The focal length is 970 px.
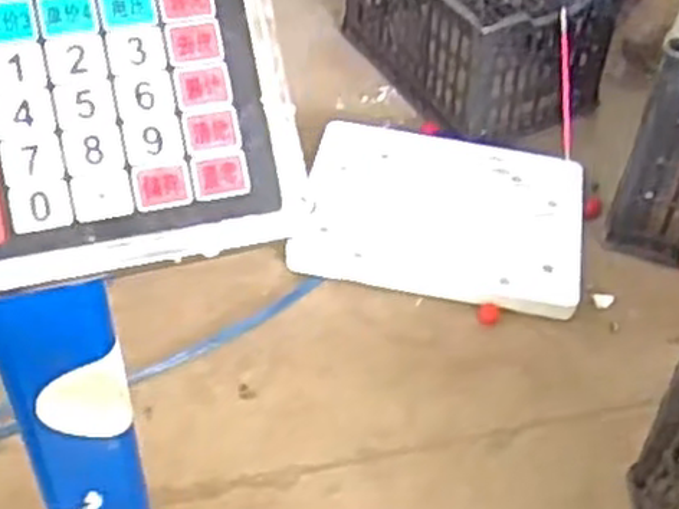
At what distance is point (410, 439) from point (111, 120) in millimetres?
709

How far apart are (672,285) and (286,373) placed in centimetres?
47.0

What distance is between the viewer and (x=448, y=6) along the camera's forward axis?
4.000 ft

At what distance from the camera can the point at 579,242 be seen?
1173 millimetres

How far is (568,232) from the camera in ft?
3.900

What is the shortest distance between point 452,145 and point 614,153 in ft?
0.771

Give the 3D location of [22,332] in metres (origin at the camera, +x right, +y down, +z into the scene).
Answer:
(-0.153, 0.038, 0.470)

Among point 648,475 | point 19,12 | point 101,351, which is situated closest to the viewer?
point 19,12

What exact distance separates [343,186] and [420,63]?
233mm

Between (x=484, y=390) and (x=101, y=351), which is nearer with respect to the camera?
(x=101, y=351)

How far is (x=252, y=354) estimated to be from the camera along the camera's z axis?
1.063 meters

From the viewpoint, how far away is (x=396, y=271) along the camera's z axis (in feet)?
3.802

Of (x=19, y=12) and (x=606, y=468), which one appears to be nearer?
(x=19, y=12)

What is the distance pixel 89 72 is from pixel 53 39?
0.018 metres

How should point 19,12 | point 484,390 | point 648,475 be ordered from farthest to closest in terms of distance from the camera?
point 484,390
point 648,475
point 19,12

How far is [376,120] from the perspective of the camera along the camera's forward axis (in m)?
1.341

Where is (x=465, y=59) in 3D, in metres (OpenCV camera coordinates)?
(0.161, -0.249, 1.233)

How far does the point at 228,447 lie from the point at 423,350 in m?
0.246

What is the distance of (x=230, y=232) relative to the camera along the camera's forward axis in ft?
1.262

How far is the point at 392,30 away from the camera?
137.6 centimetres

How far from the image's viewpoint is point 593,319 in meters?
1.123

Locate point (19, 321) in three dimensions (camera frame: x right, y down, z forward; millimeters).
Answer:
(-153, 32, 465)
